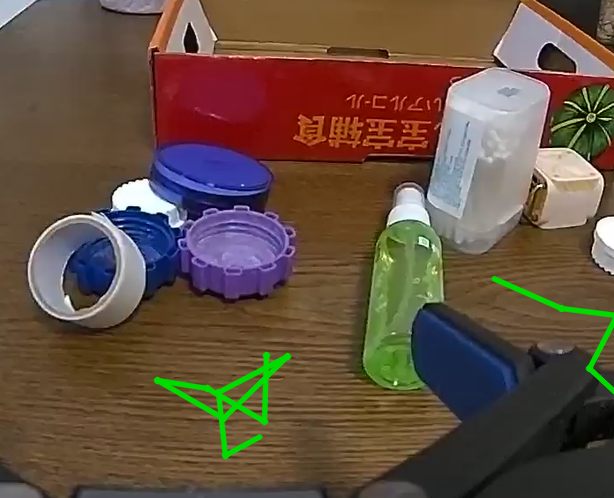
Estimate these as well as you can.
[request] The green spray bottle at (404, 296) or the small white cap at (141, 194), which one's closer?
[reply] the green spray bottle
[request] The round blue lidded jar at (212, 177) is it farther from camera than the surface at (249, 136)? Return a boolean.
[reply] false
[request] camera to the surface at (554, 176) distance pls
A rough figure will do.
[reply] 14 in
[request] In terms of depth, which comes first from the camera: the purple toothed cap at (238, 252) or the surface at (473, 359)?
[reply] the surface at (473, 359)
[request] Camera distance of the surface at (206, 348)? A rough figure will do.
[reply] 11 in
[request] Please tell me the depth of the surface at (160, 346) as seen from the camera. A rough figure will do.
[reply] 11 in
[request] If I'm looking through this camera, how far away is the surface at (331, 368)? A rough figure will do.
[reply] 11 in
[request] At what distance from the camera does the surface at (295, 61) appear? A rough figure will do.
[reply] 14 in
